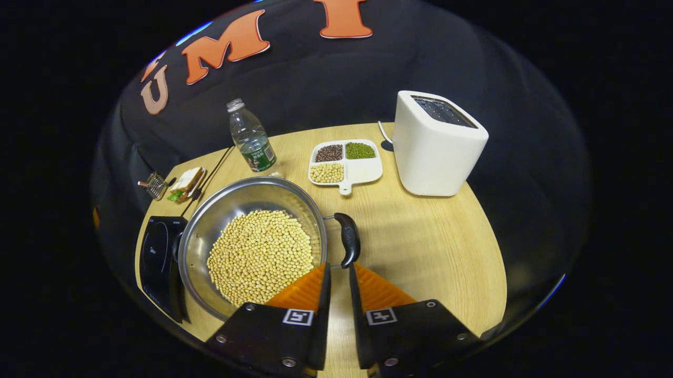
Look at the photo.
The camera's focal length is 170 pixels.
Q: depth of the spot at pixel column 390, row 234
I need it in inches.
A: about 9.5 in
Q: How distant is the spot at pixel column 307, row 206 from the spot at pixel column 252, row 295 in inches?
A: about 6.9 in
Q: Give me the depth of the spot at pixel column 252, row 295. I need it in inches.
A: about 7.9 in
